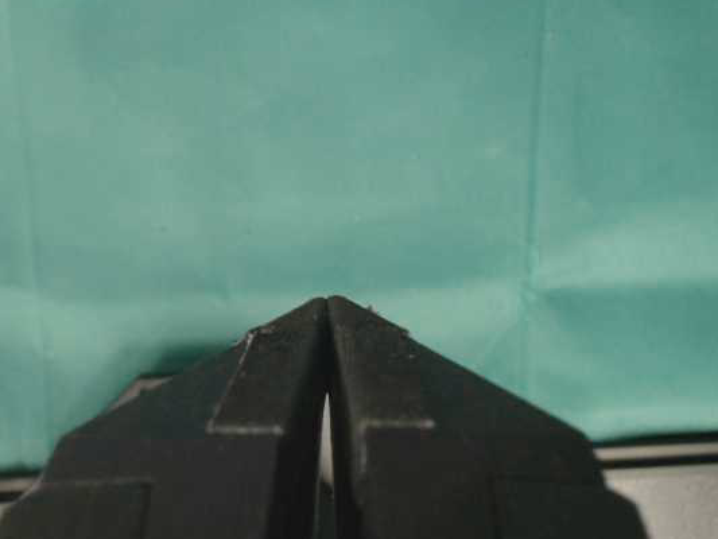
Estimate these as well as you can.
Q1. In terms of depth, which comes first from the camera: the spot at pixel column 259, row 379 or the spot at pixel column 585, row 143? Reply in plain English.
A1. It looks like the spot at pixel column 259, row 379 is nearer.

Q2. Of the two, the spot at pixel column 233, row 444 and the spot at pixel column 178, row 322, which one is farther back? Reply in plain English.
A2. Farther: the spot at pixel column 178, row 322

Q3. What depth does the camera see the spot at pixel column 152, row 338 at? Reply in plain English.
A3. Its depth is about 0.386 m.

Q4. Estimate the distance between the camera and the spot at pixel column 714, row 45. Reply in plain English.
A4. Around 0.372 m.

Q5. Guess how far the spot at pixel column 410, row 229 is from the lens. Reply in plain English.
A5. I'd say 0.383 m.

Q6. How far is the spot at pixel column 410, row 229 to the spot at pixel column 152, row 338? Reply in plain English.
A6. Just about 0.123 m.

